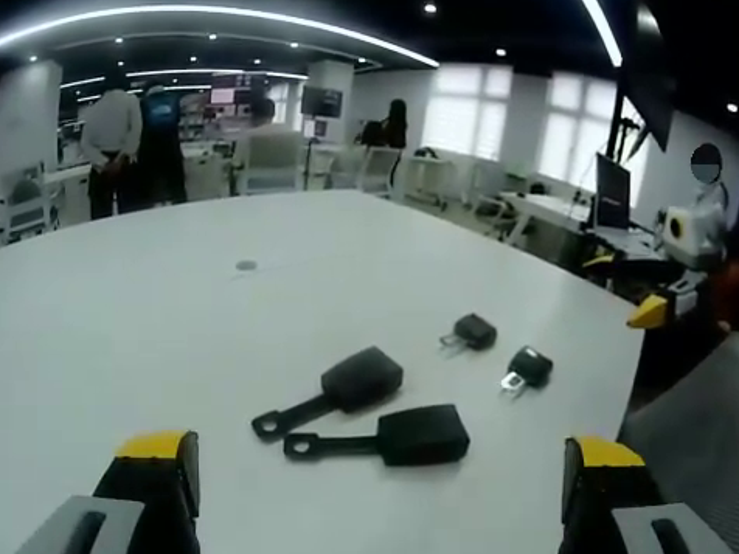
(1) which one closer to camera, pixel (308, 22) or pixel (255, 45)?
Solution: pixel (308, 22)
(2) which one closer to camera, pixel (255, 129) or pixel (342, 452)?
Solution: pixel (342, 452)
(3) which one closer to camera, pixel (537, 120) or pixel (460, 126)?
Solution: pixel (537, 120)
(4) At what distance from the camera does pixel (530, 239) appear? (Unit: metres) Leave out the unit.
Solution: 2.43
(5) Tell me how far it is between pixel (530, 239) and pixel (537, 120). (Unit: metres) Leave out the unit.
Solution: 2.75
